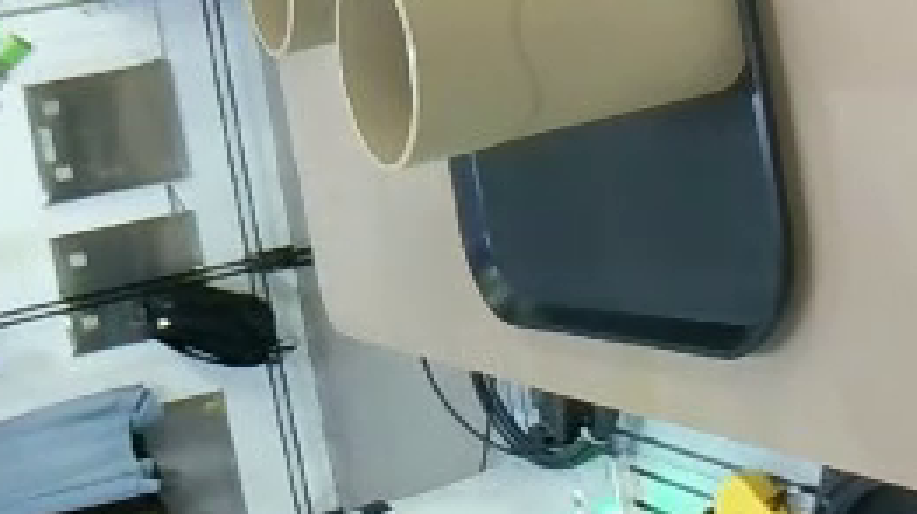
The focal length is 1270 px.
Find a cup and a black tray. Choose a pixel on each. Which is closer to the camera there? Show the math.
Cup: at (477, 50), depth ≈ 45.8 cm
Black tray: at (635, 232), depth ≈ 64.7 cm
Depths: 45.8 < 64.7
Answer: cup
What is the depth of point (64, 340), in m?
4.239
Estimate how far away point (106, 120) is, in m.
4.236
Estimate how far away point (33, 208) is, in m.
4.159
